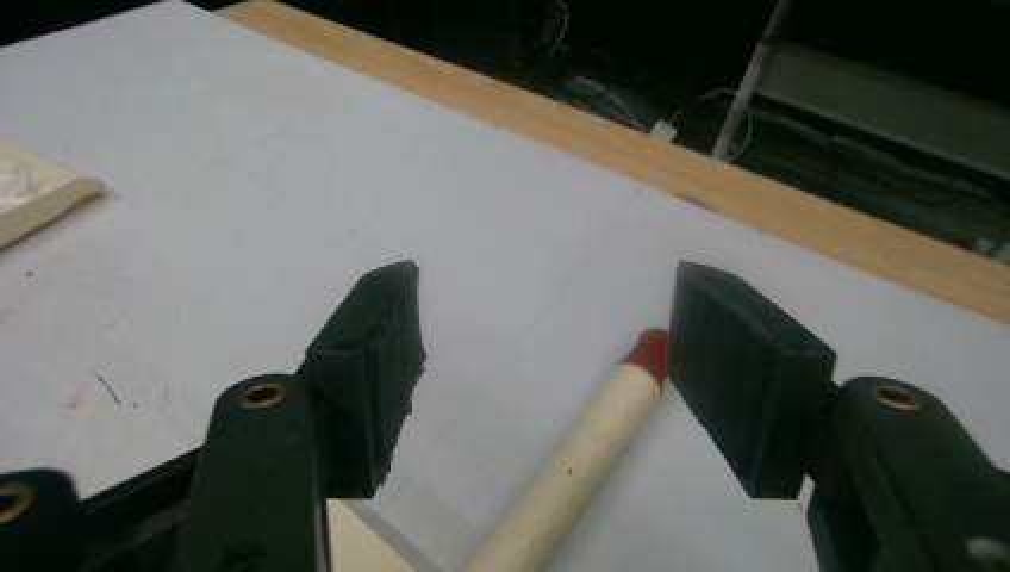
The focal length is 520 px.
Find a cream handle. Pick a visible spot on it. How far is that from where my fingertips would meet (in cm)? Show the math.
Where the fingertips would meet: pixel (544, 325), depth ~ 11.2 cm
Cream handle: pixel (572, 465), depth ~ 18.9 cm
Ahead = object depth - fingertip depth = 18.9 - 11.2 = 7.7 cm
Right of the fingertips ~ 1.7 cm
Down from the fingertips ~ 5.7 cm
Distance = sqrt(ahead**2 + right**2 + down**2) = sqrt(7.7**2 + 1.7**2 + 5.7**2) = 9.7 cm
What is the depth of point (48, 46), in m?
0.43
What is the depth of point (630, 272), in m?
0.29
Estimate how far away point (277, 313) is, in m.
0.26
